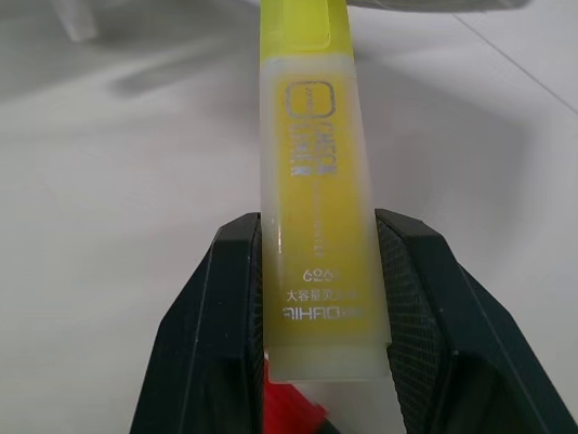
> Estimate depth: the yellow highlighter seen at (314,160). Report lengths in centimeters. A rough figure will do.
Approximately 9 centimeters.
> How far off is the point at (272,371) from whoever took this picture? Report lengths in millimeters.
Approximately 78 millimeters.
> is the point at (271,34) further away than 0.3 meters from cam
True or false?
False.
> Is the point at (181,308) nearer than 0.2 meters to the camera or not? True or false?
True.
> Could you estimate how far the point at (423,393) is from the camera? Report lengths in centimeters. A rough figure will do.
Approximately 7 centimeters.
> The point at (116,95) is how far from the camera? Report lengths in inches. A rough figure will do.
Approximately 7 inches.
